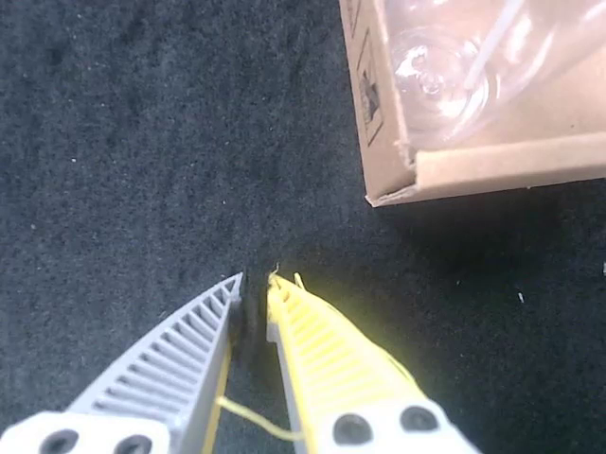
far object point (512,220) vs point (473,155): point (512,220)
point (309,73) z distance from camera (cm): 14.3
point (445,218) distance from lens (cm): 13.9
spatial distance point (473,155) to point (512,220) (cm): 7.0
